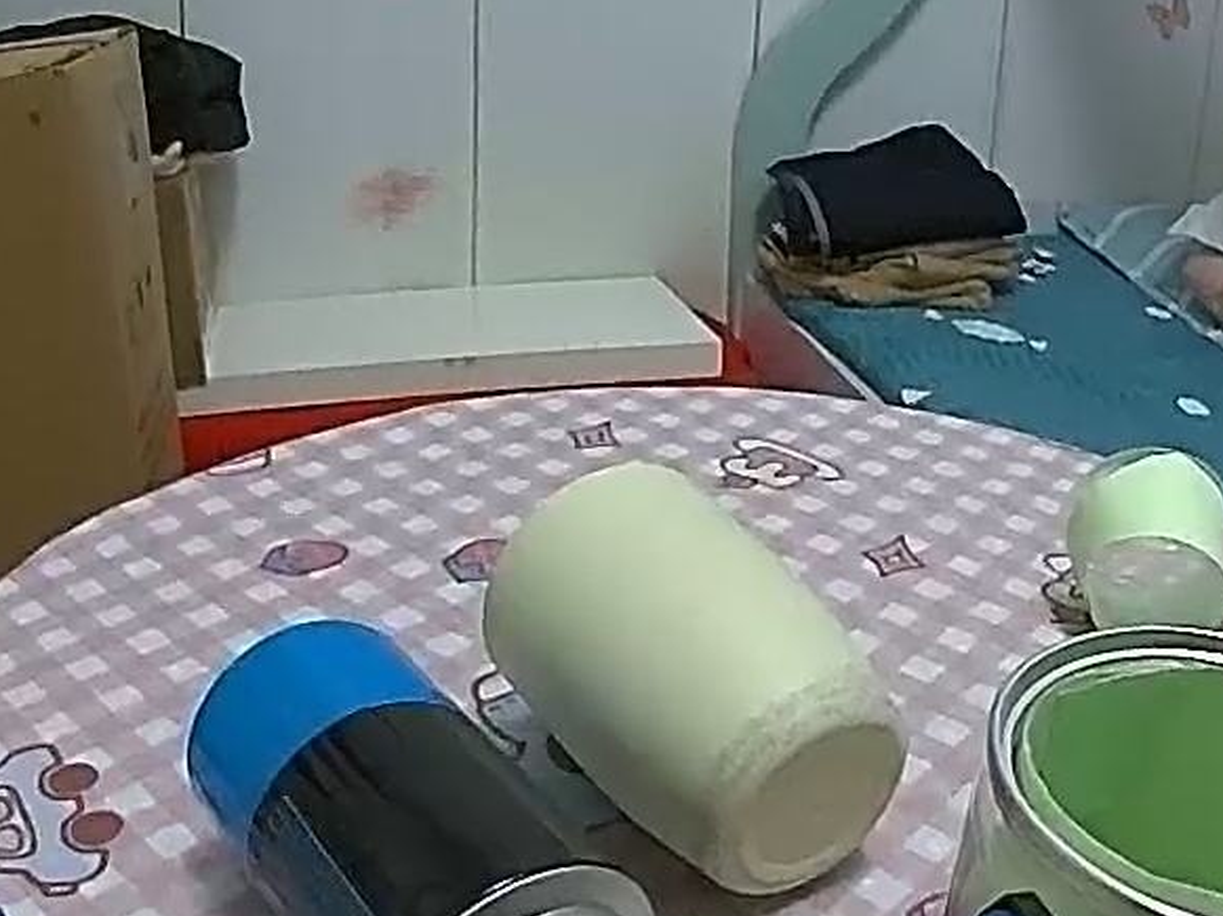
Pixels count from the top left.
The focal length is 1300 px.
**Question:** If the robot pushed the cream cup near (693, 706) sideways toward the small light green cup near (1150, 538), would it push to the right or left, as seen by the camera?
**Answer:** right

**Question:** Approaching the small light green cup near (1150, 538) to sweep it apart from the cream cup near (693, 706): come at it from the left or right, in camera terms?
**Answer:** left

